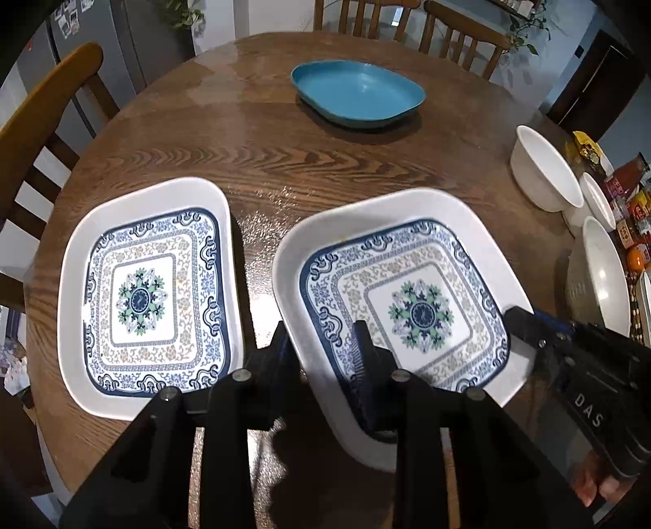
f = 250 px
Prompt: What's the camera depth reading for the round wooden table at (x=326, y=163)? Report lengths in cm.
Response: About 18.1 centimetres

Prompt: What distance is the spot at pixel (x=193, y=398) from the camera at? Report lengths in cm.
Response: About 6.8 centimetres

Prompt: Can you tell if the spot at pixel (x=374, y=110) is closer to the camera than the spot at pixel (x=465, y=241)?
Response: No

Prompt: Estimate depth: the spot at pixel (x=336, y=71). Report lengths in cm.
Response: About 22.6 centimetres

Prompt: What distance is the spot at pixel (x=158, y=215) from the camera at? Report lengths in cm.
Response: About 14.0 centimetres

